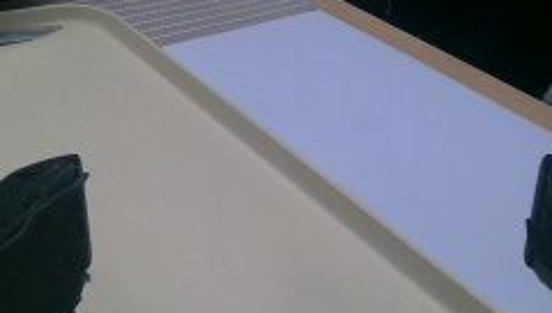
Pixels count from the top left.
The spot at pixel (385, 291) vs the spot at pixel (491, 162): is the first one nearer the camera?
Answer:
Yes.
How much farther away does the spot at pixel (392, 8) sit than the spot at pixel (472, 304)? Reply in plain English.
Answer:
The gap is 168.9 cm.
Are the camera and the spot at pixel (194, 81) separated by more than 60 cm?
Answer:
No.
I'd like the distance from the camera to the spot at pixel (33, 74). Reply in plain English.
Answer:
Approximately 29.2 cm.
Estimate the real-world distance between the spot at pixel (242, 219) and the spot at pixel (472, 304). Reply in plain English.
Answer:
It's about 10.6 cm.
